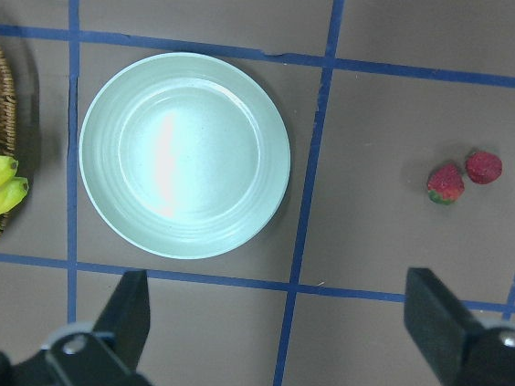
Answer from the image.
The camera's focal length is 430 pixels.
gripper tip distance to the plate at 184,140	272 millimetres
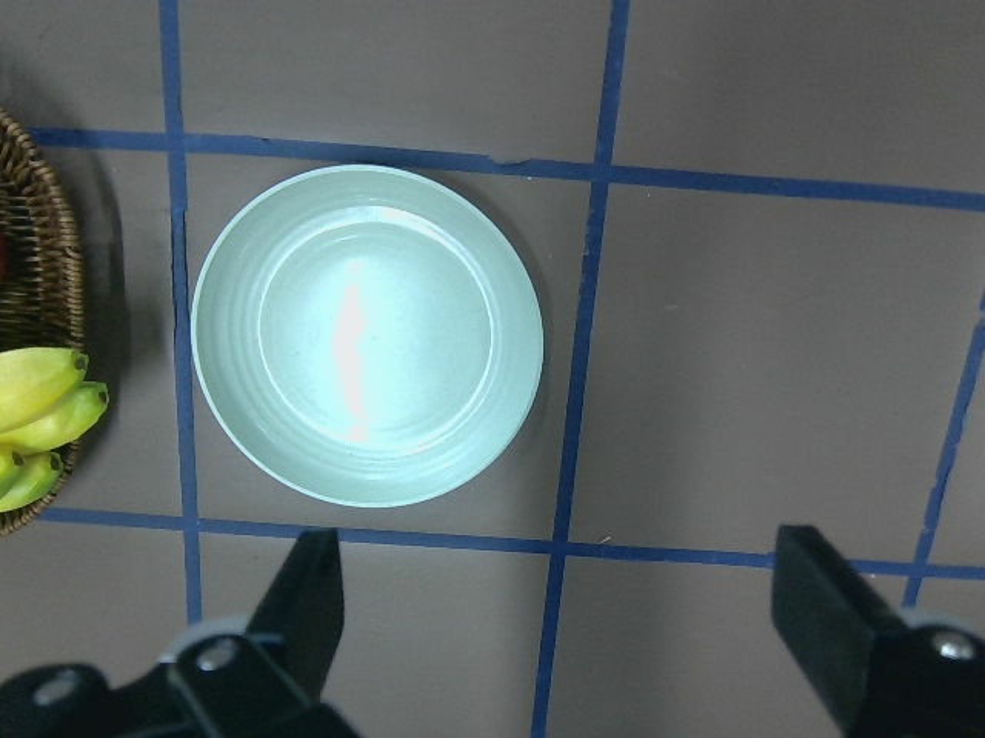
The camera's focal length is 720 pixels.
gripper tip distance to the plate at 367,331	284 millimetres
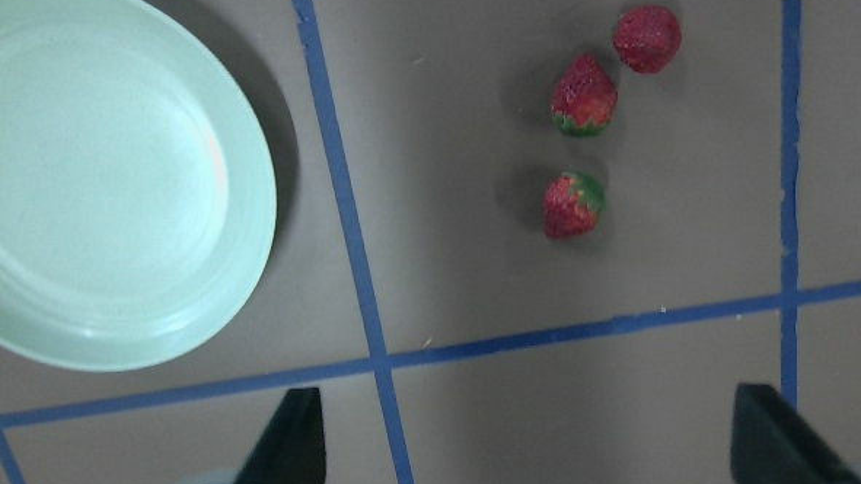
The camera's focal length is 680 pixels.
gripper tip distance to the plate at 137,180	274 millimetres
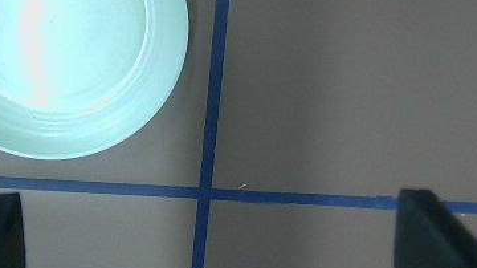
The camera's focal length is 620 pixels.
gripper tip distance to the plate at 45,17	312 millimetres
